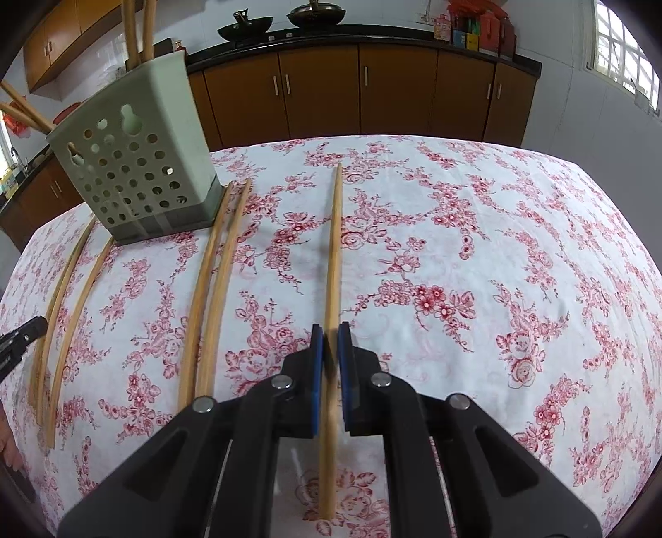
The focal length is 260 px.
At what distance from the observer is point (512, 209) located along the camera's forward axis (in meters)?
0.20

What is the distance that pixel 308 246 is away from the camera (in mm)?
175

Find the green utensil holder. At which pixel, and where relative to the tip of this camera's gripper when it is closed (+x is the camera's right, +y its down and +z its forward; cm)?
(134,166), offset (-14.9, -11.5, 0.8)

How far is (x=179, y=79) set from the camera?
0.12m

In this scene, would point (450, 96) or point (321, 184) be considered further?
point (450, 96)

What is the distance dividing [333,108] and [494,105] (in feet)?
3.25

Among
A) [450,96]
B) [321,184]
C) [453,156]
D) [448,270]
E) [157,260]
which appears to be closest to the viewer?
[448,270]

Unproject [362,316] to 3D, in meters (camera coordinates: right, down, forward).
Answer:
(0.018, 0.026, 0.140)

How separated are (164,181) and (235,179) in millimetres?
93

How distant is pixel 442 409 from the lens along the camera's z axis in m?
0.07

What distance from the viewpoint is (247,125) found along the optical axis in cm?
114.6

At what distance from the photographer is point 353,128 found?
4.047 ft

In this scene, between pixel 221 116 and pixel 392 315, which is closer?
pixel 392 315

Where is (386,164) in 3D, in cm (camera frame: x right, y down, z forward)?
(5.8, -10.9, 24.3)

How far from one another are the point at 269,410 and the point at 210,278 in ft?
0.40

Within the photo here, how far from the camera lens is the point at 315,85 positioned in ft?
3.34

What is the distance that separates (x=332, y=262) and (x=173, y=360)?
11.9 centimetres

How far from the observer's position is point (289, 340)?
13.4 centimetres
